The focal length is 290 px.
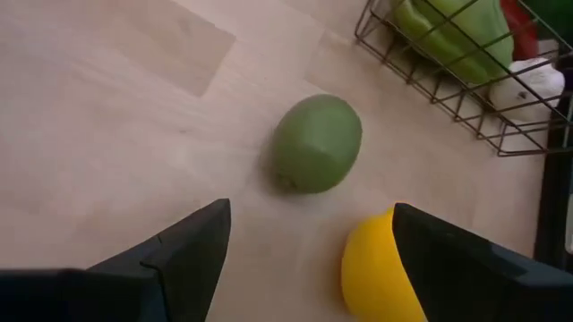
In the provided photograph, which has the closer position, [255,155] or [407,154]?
[255,155]

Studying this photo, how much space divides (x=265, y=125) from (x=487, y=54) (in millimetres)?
161

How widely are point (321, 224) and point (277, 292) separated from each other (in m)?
0.051

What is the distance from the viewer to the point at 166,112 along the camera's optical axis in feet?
0.575

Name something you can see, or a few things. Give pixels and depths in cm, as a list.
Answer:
- green lime-like fruit (317, 144): 15.7 cm
- yellow lemon (376, 274): 15.8 cm

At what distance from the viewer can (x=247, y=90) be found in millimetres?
194

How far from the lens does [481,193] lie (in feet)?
0.785

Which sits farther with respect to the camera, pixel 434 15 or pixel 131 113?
pixel 434 15

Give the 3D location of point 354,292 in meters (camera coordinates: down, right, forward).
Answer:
(0.075, 0.038, 0.165)

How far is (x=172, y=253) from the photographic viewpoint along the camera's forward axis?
6.4 cm

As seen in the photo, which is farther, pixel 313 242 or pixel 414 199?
pixel 414 199

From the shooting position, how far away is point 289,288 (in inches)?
7.03

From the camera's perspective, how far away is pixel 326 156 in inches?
6.12

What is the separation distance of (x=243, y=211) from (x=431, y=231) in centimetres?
11.9

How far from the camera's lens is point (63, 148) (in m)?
0.155

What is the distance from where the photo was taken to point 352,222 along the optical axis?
20.0 cm

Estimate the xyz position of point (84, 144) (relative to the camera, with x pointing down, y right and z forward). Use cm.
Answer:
(-1.0, -11.2, 15.8)
